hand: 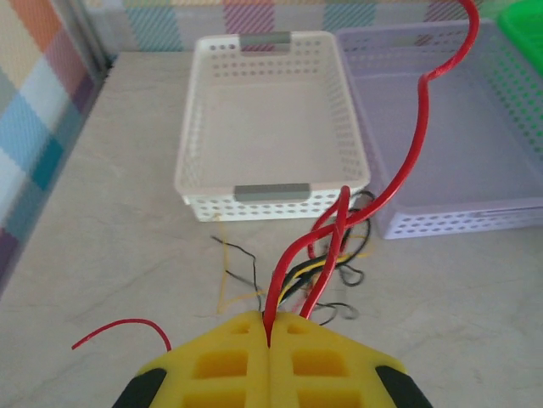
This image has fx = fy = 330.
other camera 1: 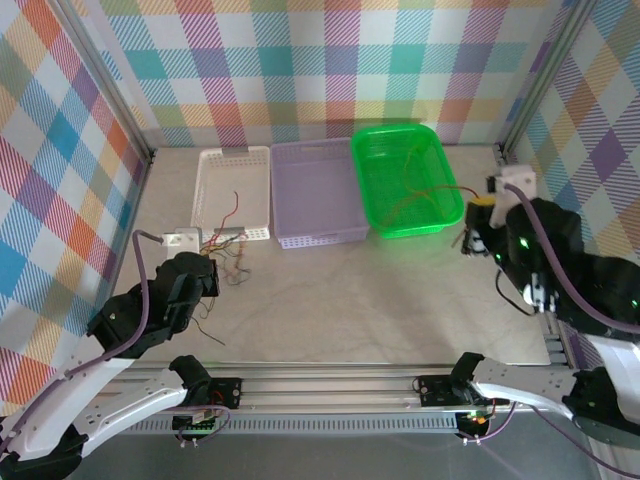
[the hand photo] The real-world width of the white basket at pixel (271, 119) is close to 20.9 cm.
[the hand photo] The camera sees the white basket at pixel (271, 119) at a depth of 51.3 cm.
